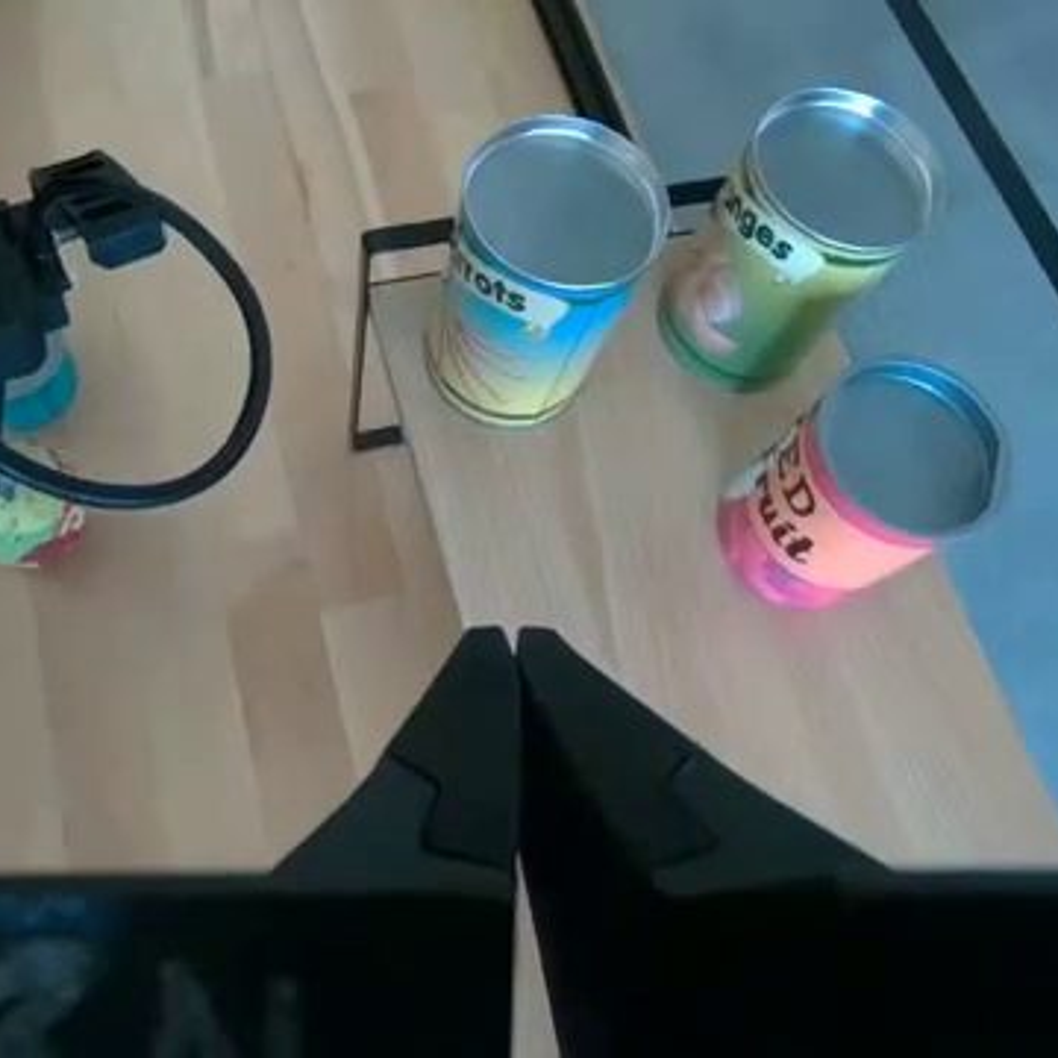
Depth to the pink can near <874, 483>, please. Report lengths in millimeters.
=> 299 mm
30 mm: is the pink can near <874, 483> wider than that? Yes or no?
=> yes
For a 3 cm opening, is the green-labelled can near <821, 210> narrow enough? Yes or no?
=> no
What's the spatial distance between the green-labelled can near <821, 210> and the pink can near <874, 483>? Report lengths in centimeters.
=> 9.4 cm
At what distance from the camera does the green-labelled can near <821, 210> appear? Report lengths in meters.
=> 0.316 m
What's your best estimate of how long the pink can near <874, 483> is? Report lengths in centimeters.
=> 9.9 cm
